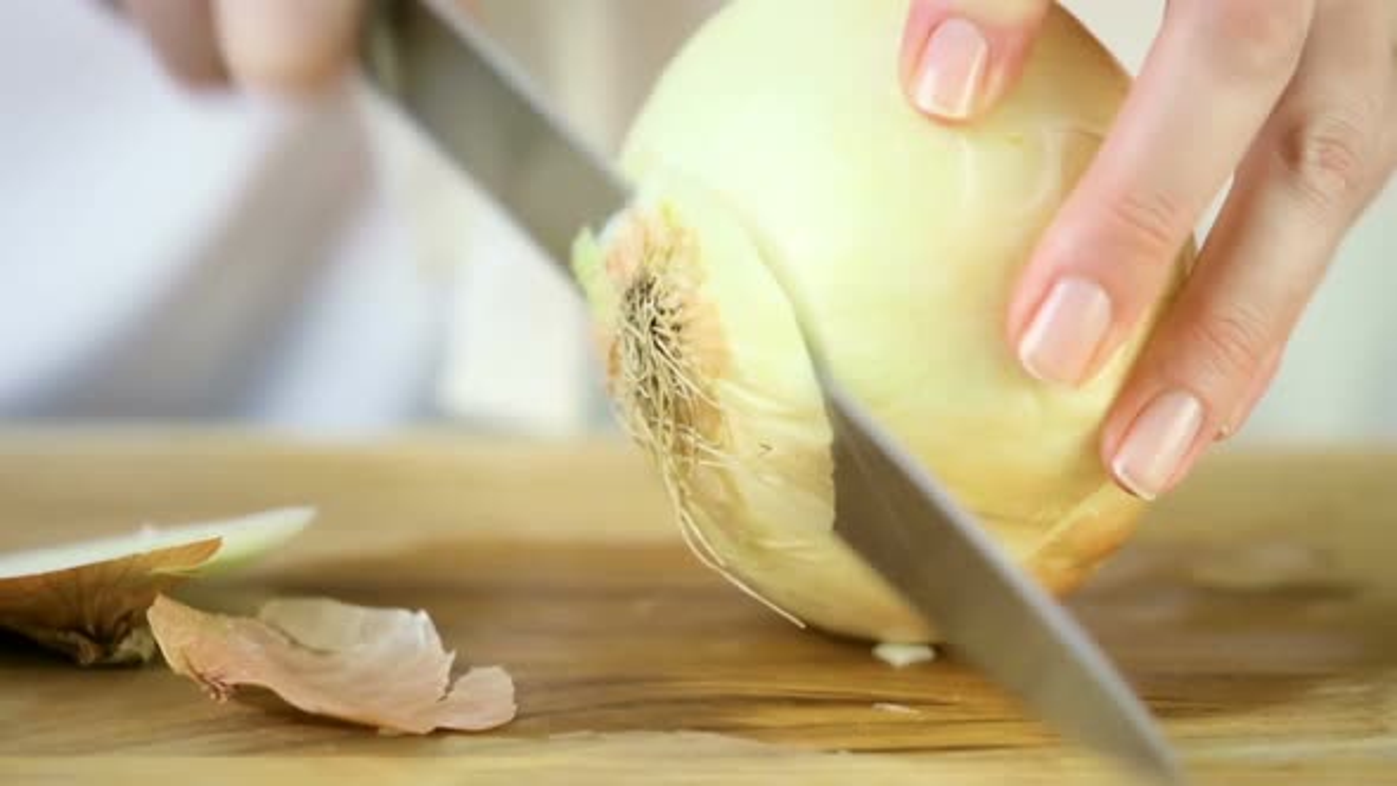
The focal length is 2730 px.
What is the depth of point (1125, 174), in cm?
32.4
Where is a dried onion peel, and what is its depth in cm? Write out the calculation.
Position in the image: (337, 664)
Endpoints: (152, 626), (512, 697)
Size in the image = √((512 − 152)² + (697 − 626)²) = 367 px
Actual size ≈ 4.6 cm
Distance from the camera = focal length × actual size ÷ size in the image = 2730 × 4.6 ÷ 367 = 34.2 cm
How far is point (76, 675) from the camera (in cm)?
35.9
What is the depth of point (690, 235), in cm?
34.6
